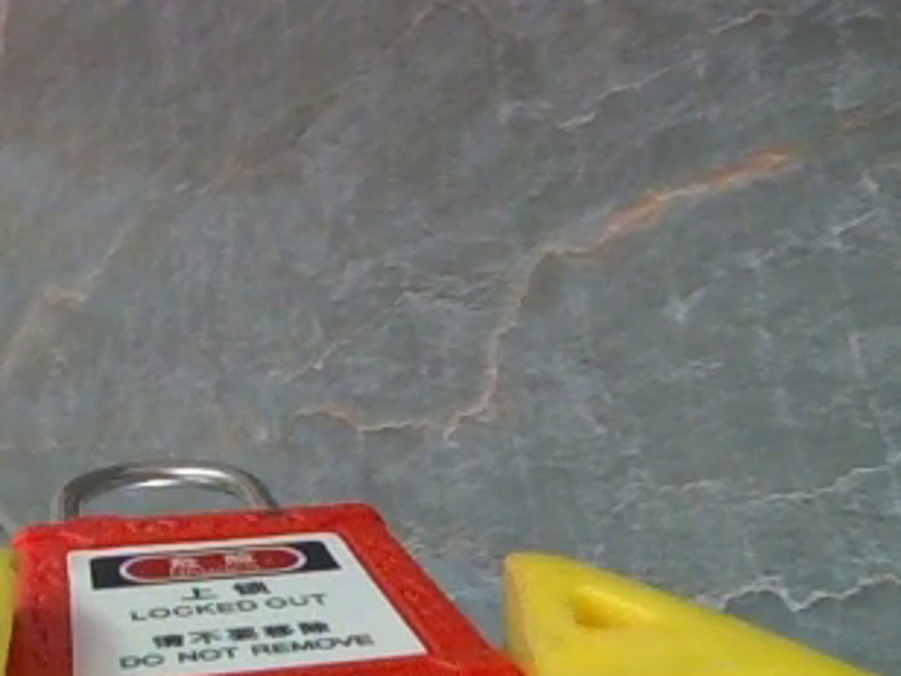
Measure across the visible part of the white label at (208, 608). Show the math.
Physical size ≈ 2.4 cm
Opposite edges: (72, 620), (381, 593)
Size in the image = √((381 − 72)² + (620 − 593)²) = 310 px
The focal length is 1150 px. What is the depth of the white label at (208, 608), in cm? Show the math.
Distance = focal length × physical size ÷ size in the image = 1150 × 2.4 ÷ 310 = 8.9 cm
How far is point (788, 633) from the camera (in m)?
0.216
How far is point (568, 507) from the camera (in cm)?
26.8
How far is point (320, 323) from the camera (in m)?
0.369
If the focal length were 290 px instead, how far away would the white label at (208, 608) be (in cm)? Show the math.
Distance = focal length × physical size ÷ size in the image = 290 × 2.4 ÷ 310 = 2.2 cm
